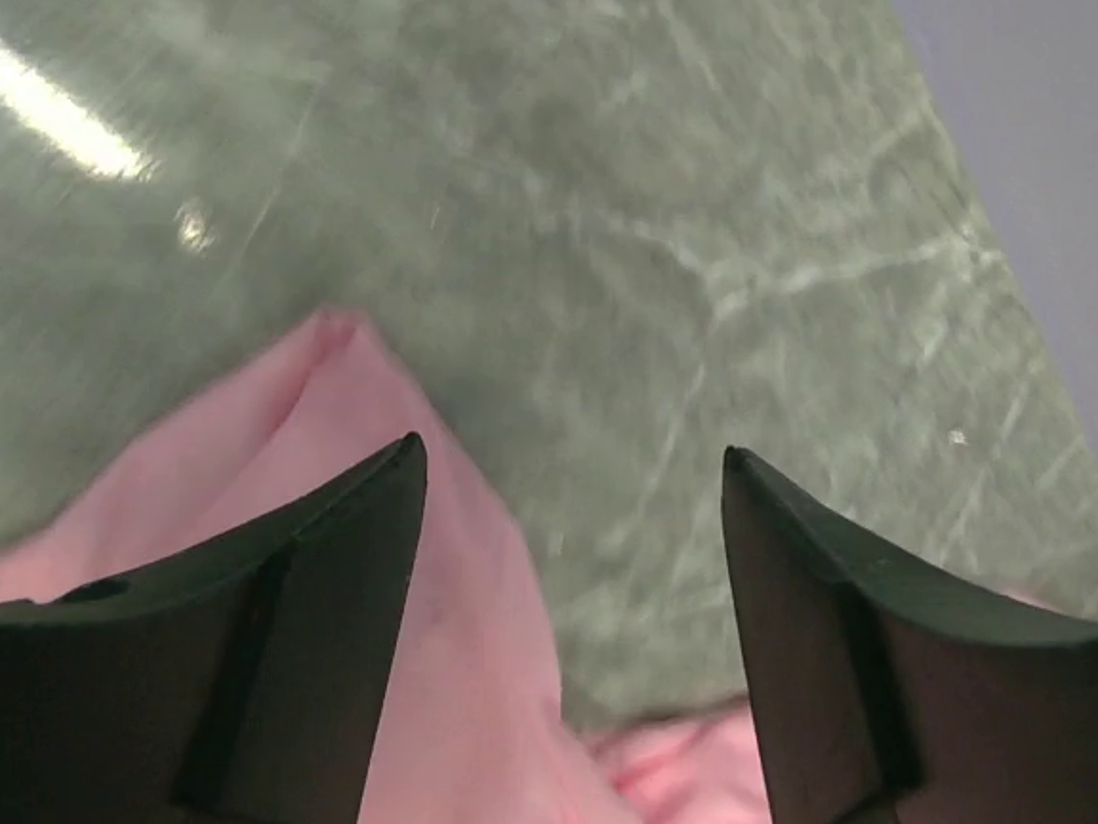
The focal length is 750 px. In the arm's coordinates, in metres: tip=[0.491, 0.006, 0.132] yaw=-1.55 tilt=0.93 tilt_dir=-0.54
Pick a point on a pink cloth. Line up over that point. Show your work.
Pink cloth: at (246, 466)
Going straight down, the gripper lands at: (388, 387)
Error right in the image: about -0.042 m
Error up in the image: about -0.020 m
Image right, in the arm's axes = (cos(yaw), sin(yaw)) = (cos(-1.55), sin(-1.55)) = (0.021, -1.000)
Image up, in the arm's axes = (-sin(yaw), cos(yaw)) = (1.000, 0.021)
Move = error right * image right + error up * image up = -0.042 * (0.021, -1.000) + (-0.020) * (1.000, 0.021) = (-0.021, 0.042) m
Target = tip + move = (0.491, 0.006) + (-0.021, 0.042) = (0.470, 0.048) m
Distance to move = sqrt((-0.021)^2 + 0.042^2) = 0.047 m
Lined up before moving (within 0.02 m)? 0.047 >= 0.02, so no
